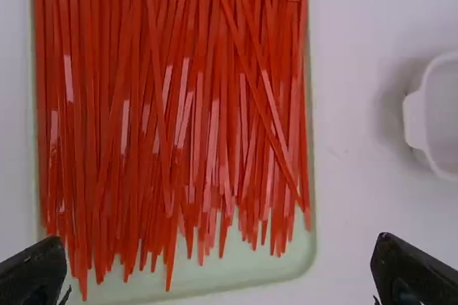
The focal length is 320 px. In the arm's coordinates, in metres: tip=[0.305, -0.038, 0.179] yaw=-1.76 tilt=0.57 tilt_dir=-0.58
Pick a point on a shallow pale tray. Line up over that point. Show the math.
Shallow pale tray: pixel (244, 268)
Spot straight below the gripper: (166, 190)
Offset right in the picture ≈ 0.080 m
Offset up in the picture ≈ -0.081 m
Picture right, in the arm's axes = (cos(yaw), sin(yaw)) = (cos(-1.76), sin(-1.76)) = (-0.188, -0.982)
Picture up, in the arm's axes = (-sin(yaw), cos(yaw)) = (0.982, -0.188)
Move = offset right * picture right + offset up * picture up = 0.080 * (-0.188, -0.982) + (-0.081) * (0.982, -0.188) = (-0.095, -0.063) m
New position = tip + move = (0.305, -0.038) + (-0.095, -0.063) = (0.210, -0.101) m
Distance to move = sqrt((-0.095)^2 + (-0.063)^2) = 0.114 m
Lined up to begin with (within 0.02 m)? 0.114 >= 0.02, so no
